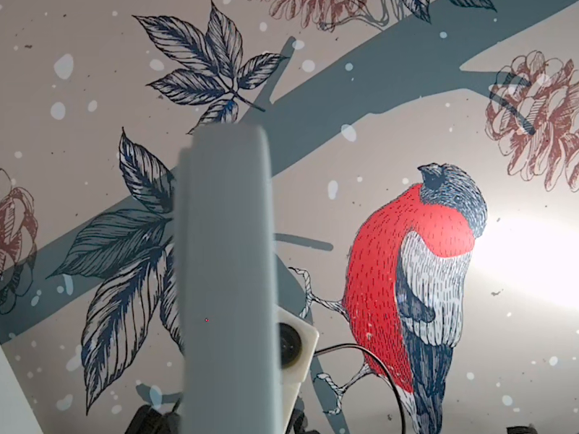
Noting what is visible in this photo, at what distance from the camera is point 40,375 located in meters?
0.661

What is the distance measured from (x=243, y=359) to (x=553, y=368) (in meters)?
0.785

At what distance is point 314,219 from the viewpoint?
0.690m

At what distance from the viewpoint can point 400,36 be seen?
701 millimetres

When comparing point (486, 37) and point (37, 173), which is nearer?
point (37, 173)

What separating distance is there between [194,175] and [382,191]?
644mm

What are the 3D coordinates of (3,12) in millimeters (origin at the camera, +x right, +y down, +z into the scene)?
(-421, -283, 655)

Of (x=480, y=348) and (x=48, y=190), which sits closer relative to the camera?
(x=48, y=190)

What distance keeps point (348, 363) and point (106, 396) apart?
342mm

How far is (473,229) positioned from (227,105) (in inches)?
14.65

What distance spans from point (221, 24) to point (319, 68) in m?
0.151

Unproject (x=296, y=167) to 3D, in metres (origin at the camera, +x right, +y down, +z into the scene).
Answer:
(0.004, -0.066, 0.687)

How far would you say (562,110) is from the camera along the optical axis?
721 mm

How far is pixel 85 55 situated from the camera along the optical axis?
663 mm

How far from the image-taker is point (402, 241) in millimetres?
703

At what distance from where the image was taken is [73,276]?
2.175 feet

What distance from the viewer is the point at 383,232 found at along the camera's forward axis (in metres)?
0.700

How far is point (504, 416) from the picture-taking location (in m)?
0.735

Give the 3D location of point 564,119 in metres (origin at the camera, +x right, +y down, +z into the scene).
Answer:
(0.360, -0.124, 0.722)

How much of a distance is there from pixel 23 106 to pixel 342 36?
465 mm
